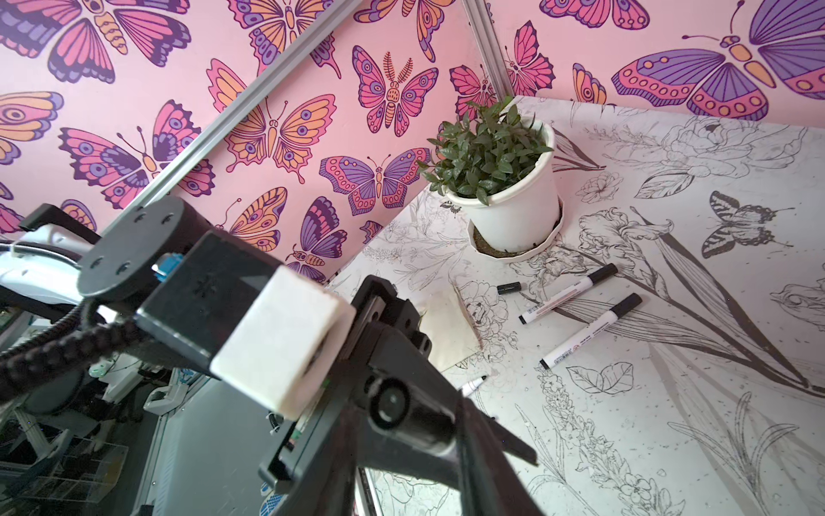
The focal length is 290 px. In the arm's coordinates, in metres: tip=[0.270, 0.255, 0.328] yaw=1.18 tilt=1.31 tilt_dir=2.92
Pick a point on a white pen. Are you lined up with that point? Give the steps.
White pen: at (608, 269)
Going straight down, the gripper lands at: (575, 513)
Error right in the image ~ 0.135 m
Error up in the image ~ 0.221 m
Image right, in the arm's axes = (cos(yaw), sin(yaw)) = (cos(1.18), sin(1.18)) = (0.381, 0.925)
Image up, in the arm's axes = (-sin(yaw), cos(yaw)) = (-0.925, 0.381)
Move = error right * image right + error up * image up = 0.135 * (0.381, 0.925) + 0.221 * (-0.925, 0.381) = (-0.153, 0.209) m
New position = tip + move = (0.270, 0.255) + (-0.153, 0.209) = (0.117, 0.464) m
Length of the move = sqrt((-0.153)**2 + 0.209**2) = 0.259 m
Lined up (within 0.02 m)? 0.259 >= 0.02, so no
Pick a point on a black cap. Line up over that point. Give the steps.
Black cap: at (631, 302)
Going straight down, the gripper lands at: (575, 513)
Error right in the image ~ 0.137 m
Error up in the image ~ 0.173 m
Image right, in the arm's axes = (cos(yaw), sin(yaw)) = (cos(1.18), sin(1.18)) = (0.381, 0.925)
Image up, in the arm's axes = (-sin(yaw), cos(yaw)) = (-0.925, 0.381)
Move = error right * image right + error up * image up = 0.137 * (0.381, 0.925) + 0.173 * (-0.925, 0.381) = (-0.108, 0.193) m
New position = tip + move = (0.270, 0.255) + (-0.108, 0.193) = (0.162, 0.448) m
Length of the move = sqrt((-0.108)**2 + 0.193**2) = 0.221 m
Lined up to begin with (within 0.02 m)? 0.221 >= 0.02, so no
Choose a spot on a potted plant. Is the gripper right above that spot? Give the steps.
Potted plant: at (491, 173)
Going straight down, the gripper lands at: (575, 513)
Error right in the image ~ 0.049 m (as if seen from straight overhead; perspective puts the point's pixel left of the landing spot)
Error up in the image ~ 0.308 m
Image right, in the arm's axes = (cos(yaw), sin(yaw)) = (cos(1.18), sin(1.18)) = (0.381, 0.925)
Image up, in the arm's axes = (-sin(yaw), cos(yaw)) = (-0.925, 0.381)
Move = error right * image right + error up * image up = 0.049 * (0.381, 0.925) + 0.308 * (-0.925, 0.381) = (-0.266, 0.163) m
New position = tip + move = (0.270, 0.255) + (-0.266, 0.163) = (0.004, 0.418) m
Length of the move = sqrt((-0.266)**2 + 0.163**2) = 0.312 m
Lined up (within 0.02 m)? 0.312 >= 0.02, so no
